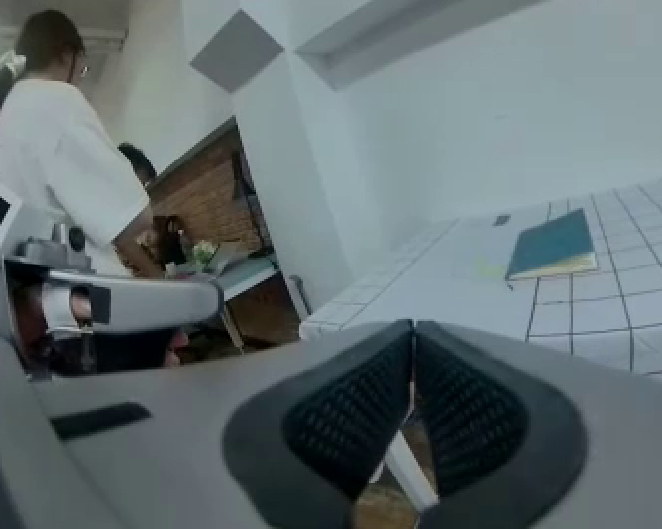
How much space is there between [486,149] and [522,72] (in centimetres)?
25.3

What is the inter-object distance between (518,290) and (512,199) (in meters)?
0.486

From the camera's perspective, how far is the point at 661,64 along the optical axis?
12.77 inches

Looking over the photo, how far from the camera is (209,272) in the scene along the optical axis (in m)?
1.449

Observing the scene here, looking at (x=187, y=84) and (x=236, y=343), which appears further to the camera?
(x=236, y=343)

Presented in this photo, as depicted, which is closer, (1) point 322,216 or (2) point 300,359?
(2) point 300,359

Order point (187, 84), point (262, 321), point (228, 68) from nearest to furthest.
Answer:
point (228, 68) → point (187, 84) → point (262, 321)

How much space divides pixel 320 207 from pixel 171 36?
5.252 ft

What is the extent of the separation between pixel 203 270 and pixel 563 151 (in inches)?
63.42

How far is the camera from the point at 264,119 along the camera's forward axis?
1.058 meters

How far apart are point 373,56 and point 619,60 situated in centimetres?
77.6

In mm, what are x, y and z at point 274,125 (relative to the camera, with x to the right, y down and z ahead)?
(-225, -486, 1029)

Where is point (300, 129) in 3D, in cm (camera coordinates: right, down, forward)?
(-11.9, -43.9, 95.0)

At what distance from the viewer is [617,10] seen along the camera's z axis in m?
0.329

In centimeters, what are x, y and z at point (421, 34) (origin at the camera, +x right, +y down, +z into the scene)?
(24.7, -69.8, 70.5)

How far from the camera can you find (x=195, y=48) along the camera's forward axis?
3.167 feet

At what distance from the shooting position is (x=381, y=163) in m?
1.010

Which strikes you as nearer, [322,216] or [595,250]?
[595,250]

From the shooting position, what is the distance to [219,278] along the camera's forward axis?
132.9cm

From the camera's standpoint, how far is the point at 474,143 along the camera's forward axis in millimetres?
761

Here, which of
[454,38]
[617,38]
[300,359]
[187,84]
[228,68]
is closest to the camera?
[300,359]

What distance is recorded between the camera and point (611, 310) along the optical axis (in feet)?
0.889

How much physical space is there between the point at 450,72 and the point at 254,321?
198.5 cm
